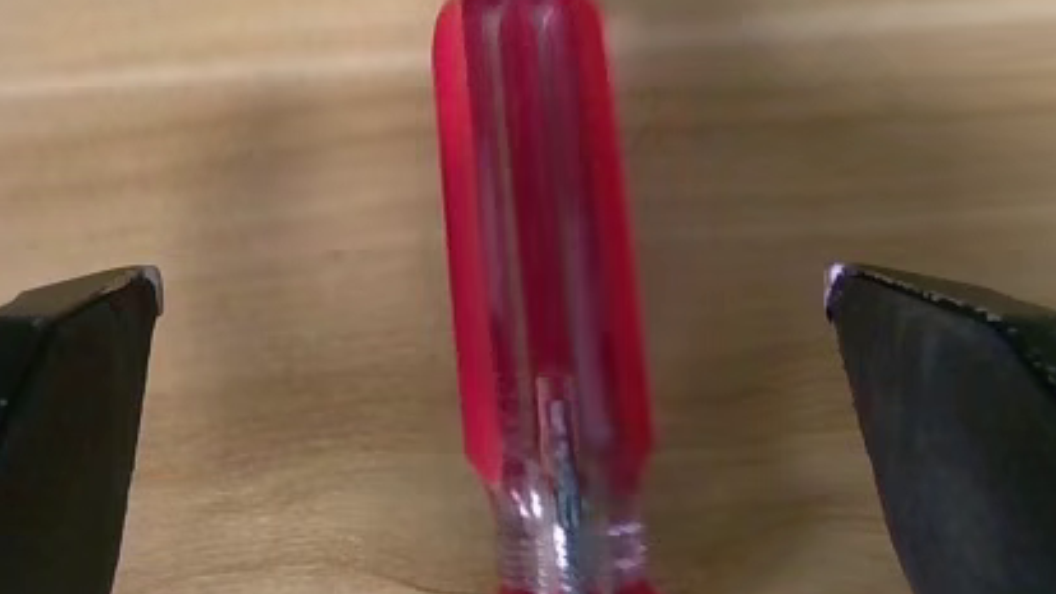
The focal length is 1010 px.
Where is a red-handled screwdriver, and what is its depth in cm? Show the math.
Pixel: (539, 325)
Edge pixels: (458, 347), (641, 326)
Apparent span = sqrt((641 - 458)**2 + (347 - 326)**2) = 184 px
Actual span ~ 2.1 cm
Distance from the camera = focal length * actual span / apparent span = 1010 * 2.1 / 184 = 11.5 cm
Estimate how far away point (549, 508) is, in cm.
11.1
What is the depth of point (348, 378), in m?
0.130
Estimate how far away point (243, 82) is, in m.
0.143
